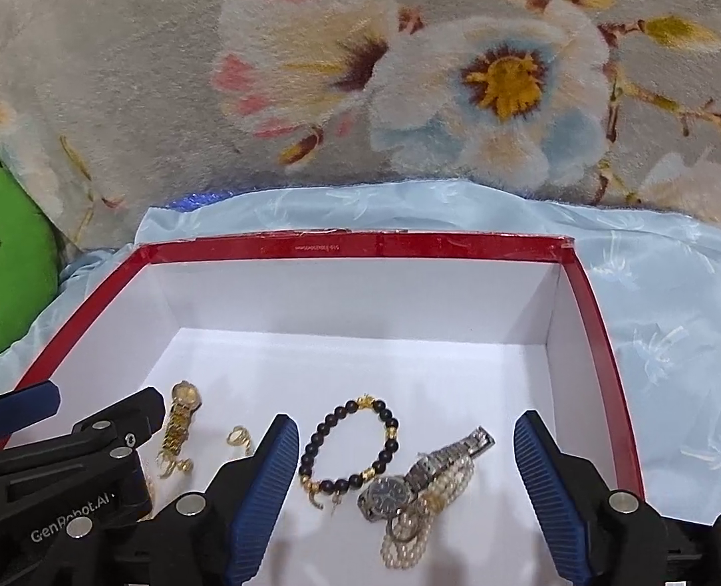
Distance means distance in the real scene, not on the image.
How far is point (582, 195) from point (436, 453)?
0.985 ft

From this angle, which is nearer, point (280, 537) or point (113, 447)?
point (113, 447)

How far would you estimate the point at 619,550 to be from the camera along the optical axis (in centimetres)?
5.3

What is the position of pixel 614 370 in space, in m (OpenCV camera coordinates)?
(0.102, 0.030, 0.142)

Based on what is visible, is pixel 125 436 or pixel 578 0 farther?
pixel 578 0

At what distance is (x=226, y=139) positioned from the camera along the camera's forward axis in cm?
38.0

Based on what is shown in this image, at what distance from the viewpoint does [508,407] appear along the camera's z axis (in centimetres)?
24.0

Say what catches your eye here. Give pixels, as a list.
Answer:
- bead bracelet [348, 445]
- pearl strand [412, 538]

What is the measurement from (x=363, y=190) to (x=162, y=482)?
291 millimetres

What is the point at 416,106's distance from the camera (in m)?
0.328

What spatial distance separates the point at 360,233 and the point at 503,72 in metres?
0.182

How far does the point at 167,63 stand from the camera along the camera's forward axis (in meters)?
0.316

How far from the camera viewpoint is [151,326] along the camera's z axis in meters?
0.321

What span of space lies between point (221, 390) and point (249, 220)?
17.8cm

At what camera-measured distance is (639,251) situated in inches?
11.00

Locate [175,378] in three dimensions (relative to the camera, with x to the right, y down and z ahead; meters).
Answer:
(-0.151, 0.066, 0.306)

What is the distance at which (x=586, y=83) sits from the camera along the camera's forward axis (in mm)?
274

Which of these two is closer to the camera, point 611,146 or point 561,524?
point 561,524
